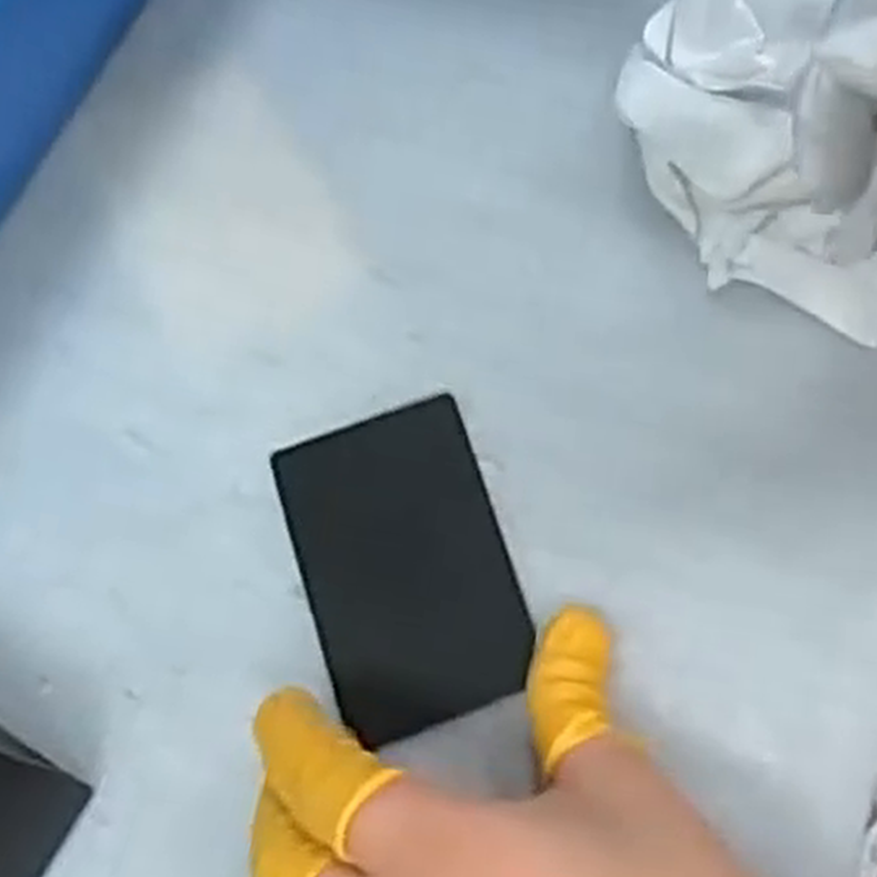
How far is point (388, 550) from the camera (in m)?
0.329
